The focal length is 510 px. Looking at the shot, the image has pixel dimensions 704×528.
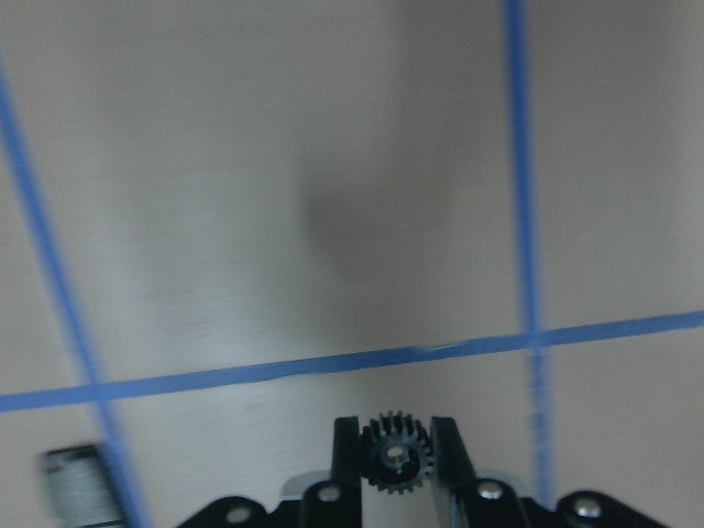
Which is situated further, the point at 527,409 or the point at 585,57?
the point at 527,409

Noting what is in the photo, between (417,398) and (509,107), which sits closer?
(509,107)

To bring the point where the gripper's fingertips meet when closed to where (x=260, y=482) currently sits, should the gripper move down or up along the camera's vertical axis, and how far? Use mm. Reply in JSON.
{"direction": "down", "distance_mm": 68}

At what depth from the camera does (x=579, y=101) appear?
0.251 meters

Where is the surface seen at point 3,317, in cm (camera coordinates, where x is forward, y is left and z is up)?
(25.4, 17.7, -2.7)

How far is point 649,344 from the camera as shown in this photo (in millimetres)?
293

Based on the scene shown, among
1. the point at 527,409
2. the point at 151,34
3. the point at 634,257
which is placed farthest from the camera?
the point at 527,409

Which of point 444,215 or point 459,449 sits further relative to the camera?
point 444,215

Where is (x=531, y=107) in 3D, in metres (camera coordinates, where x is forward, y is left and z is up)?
(0.250, -0.086, 0.077)

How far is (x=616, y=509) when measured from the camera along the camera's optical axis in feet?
0.341

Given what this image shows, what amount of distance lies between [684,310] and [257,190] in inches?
9.71

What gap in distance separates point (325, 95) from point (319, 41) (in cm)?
2.4

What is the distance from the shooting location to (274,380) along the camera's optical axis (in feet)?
0.909

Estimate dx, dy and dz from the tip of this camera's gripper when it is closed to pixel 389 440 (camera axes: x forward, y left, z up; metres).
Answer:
(0.002, 0.001, 0.002)

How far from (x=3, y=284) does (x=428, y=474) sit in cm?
22.4

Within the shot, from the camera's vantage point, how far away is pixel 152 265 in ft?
0.833

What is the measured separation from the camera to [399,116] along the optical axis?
245 millimetres

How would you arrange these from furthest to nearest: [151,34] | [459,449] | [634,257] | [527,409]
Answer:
[527,409], [634,257], [151,34], [459,449]

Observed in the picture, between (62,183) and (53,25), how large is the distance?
0.069 meters

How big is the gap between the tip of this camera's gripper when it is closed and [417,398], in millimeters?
131

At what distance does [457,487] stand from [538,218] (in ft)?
0.594

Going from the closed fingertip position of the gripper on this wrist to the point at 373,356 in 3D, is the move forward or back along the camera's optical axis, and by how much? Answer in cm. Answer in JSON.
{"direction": "forward", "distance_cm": 11.8}

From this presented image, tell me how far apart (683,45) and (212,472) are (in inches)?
13.13

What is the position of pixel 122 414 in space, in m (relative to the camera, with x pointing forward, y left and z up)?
(0.273, 0.126, -0.081)

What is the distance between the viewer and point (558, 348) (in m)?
0.288

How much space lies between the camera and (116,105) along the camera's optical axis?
232 millimetres

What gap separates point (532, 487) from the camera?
313 mm
